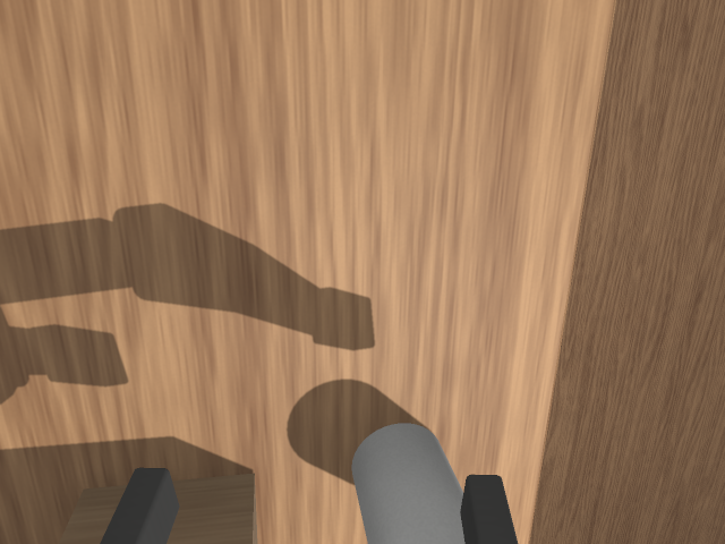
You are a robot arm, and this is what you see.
- Depth-wise, the spot at pixel [594, 493] or the cylinder seen at [407, 487]: which comes first?
- The cylinder seen at [407, 487].
- Where along the depth axis is the spot at pixel [403, 265], counting from the camera?
- Around 14.0 cm.
- Which of the spot at pixel [142, 69] and the spot at pixel [347, 271] is the camera farther from?
- The spot at pixel [347, 271].
